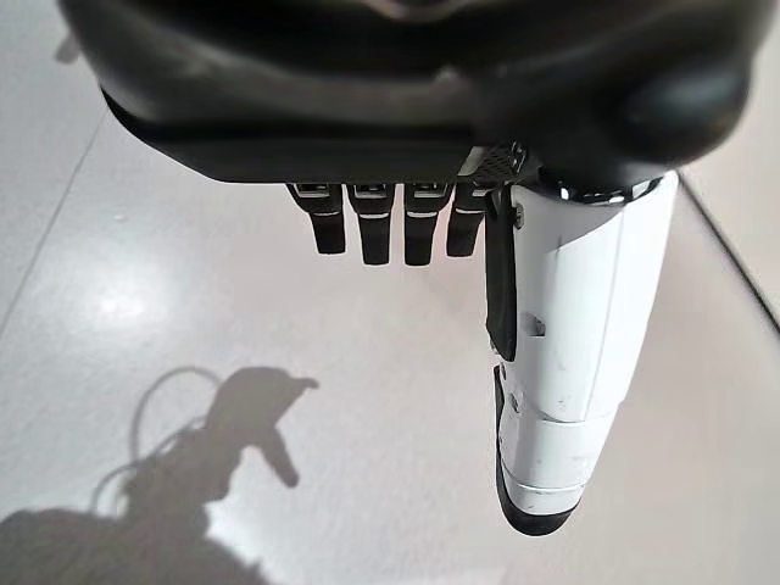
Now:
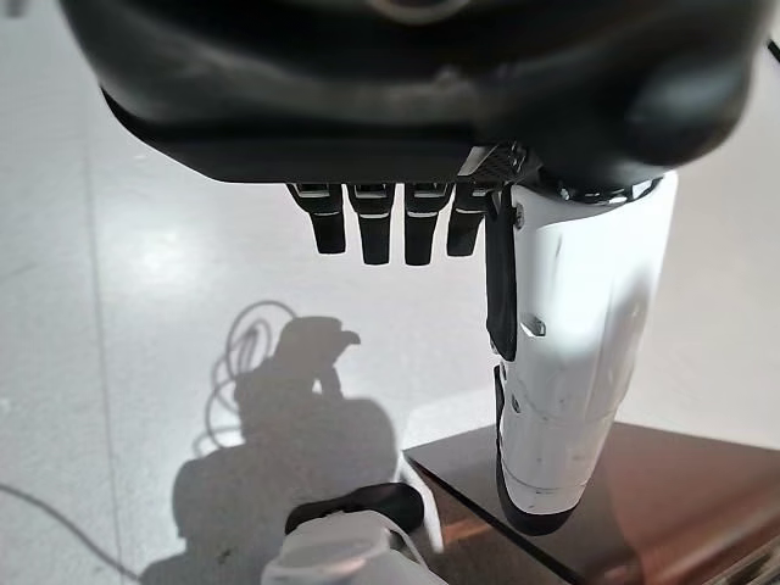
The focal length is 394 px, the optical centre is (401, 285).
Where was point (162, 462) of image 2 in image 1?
out of view
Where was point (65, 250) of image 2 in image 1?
out of view
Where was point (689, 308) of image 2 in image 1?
[649, 517]
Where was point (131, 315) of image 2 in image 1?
[18, 385]
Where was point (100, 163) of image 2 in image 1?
[68, 213]
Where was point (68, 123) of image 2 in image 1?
[55, 167]
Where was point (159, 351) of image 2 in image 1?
[29, 438]
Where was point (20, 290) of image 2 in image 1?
out of view
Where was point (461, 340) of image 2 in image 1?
[396, 505]
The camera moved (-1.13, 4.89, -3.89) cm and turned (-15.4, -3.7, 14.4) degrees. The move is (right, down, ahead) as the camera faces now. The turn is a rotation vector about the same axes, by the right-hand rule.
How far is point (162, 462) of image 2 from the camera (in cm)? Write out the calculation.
Same point in image 1: out of view, so can't triangulate
Depth ~ 50.5 cm
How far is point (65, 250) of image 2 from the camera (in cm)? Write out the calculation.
Same point in image 1: out of view, so can't triangulate
Depth ~ 54.8 cm
